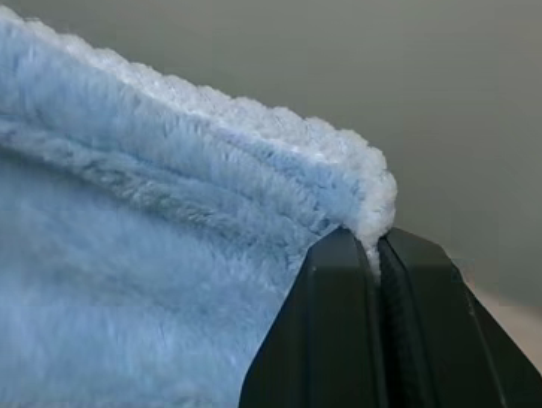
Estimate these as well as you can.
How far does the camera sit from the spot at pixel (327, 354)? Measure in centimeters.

6.8 centimeters

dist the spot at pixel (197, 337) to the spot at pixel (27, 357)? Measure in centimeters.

3.7 centimeters

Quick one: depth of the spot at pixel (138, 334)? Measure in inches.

4.5 inches

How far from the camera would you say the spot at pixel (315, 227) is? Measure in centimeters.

9.7 centimeters

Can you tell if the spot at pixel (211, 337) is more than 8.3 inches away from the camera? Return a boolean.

False

